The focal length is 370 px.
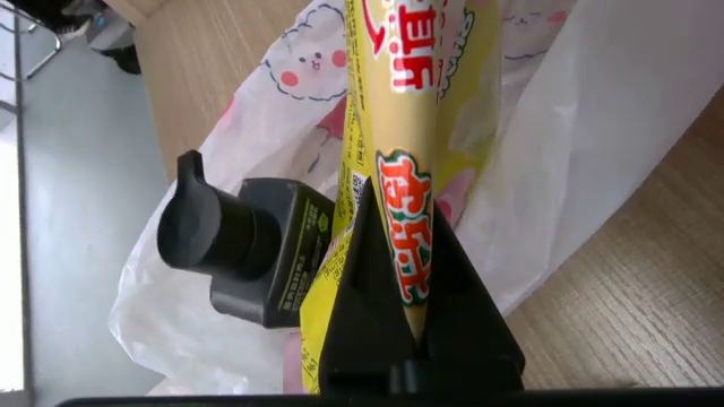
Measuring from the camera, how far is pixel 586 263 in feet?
0.623

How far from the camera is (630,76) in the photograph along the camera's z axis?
155mm

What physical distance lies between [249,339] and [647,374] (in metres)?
0.183

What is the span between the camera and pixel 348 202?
130 mm

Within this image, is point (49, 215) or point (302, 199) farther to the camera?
point (49, 215)

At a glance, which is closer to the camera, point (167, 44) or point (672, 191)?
point (672, 191)

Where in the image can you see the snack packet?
[413,124]

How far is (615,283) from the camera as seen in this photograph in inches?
7.17

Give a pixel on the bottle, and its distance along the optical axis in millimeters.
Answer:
(244, 249), 137 millimeters

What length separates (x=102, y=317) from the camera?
4.406 feet

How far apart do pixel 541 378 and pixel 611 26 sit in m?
0.159

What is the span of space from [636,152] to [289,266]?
0.170 m

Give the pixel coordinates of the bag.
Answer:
(567, 147)

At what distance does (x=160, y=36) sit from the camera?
0.437 m

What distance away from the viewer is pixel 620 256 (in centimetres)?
18.6

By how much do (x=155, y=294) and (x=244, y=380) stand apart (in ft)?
0.207

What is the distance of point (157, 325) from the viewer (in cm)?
17.3

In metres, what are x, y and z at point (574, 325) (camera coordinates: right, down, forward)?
(0.105, 0.062, 0.182)

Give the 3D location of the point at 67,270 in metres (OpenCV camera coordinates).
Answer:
(-1.216, 0.287, 1.500)
